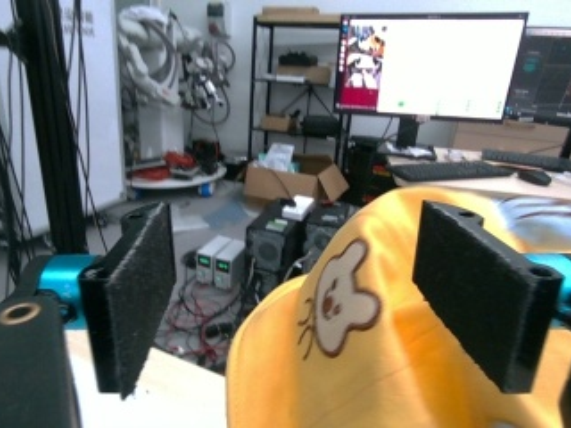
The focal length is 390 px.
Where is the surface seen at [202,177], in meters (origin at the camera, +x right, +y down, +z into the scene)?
(-0.615, -0.270, 2.824)

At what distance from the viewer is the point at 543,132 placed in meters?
2.100

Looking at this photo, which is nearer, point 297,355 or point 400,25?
point 297,355

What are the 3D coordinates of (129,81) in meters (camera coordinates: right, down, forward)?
(-0.993, -0.846, 2.384)

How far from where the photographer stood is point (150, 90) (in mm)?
2474

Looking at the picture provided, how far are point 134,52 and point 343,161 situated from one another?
5.052ft

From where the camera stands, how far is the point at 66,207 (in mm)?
1150

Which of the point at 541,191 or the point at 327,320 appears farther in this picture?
the point at 541,191

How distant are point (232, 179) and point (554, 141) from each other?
2137 millimetres

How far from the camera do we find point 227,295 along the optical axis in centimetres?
168.3

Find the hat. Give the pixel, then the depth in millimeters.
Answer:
(359, 348), 141 millimeters

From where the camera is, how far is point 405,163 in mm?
1389

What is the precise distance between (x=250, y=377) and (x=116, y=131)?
232.8 cm

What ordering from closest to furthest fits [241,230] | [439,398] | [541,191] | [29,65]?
[439,398], [29,65], [541,191], [241,230]

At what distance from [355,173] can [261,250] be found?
1381 millimetres

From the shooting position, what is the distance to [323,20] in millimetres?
2662

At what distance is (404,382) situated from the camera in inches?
4.89

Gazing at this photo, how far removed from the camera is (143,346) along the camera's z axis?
0.081 metres
